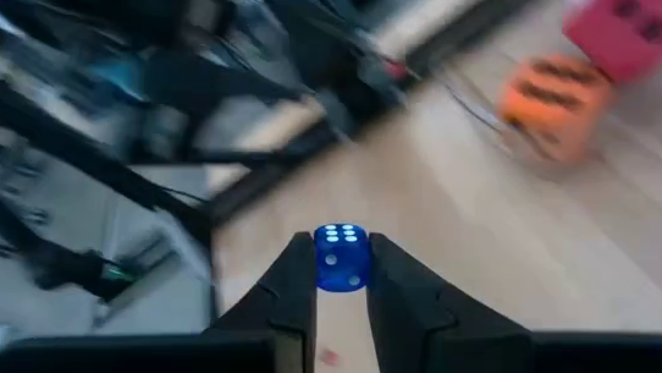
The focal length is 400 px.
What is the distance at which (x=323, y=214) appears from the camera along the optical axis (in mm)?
582

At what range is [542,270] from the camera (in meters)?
0.392

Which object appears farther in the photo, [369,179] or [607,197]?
[369,179]

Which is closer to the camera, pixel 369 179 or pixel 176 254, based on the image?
pixel 369 179

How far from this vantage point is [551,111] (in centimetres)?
37.4

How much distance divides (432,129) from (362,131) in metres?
0.118

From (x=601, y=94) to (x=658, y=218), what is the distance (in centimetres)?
12.0

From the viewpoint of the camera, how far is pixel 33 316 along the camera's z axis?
2.553 metres

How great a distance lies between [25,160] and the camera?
13.341 ft

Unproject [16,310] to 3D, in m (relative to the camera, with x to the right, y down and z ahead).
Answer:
(-2.289, 0.899, 2.723)

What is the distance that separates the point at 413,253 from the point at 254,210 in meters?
0.306

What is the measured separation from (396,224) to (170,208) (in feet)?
1.242

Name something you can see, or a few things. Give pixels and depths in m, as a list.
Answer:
- tiny blue die [341,259]: 0.099 m

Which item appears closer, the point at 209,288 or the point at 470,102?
the point at 470,102

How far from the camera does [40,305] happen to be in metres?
2.580

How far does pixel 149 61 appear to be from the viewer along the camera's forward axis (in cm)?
19.2

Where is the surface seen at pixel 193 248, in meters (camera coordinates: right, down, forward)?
(-0.229, 0.103, 0.646)

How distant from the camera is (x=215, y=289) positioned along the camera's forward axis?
2.054 ft
